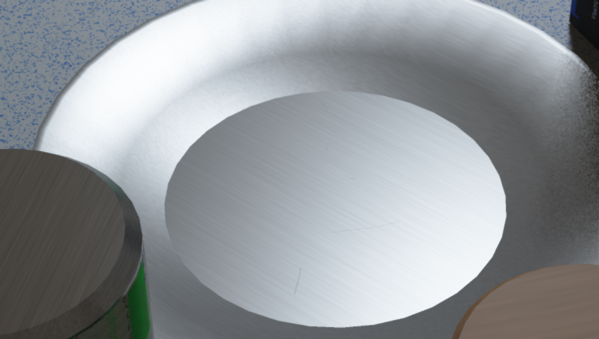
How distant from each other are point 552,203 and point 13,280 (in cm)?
22.5

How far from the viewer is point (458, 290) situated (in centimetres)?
52.1

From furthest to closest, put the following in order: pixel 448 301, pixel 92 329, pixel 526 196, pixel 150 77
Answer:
pixel 150 77
pixel 526 196
pixel 448 301
pixel 92 329

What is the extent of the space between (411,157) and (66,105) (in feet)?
0.410

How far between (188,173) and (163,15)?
0.071 metres

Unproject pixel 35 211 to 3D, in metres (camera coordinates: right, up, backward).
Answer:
(-0.066, -0.011, -0.399)

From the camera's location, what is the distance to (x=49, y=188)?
405mm

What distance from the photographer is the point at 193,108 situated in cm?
58.6

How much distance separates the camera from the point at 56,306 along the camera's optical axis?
375 mm

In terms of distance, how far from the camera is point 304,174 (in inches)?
22.20

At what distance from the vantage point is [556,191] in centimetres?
54.6

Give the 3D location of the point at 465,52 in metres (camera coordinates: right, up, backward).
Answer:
(0.062, 0.044, -0.596)

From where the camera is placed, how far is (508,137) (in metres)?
0.572

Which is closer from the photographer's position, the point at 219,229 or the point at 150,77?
the point at 219,229

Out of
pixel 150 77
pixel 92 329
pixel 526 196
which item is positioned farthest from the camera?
pixel 150 77

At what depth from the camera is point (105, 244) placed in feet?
1.279

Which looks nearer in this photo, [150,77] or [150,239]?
[150,239]

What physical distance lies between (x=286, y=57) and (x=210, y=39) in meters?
0.030

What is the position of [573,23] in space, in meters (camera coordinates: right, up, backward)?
(0.109, 0.058, -0.630)

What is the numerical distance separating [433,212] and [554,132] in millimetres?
55

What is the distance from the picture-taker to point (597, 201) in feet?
1.744

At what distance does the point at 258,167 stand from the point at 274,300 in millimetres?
65
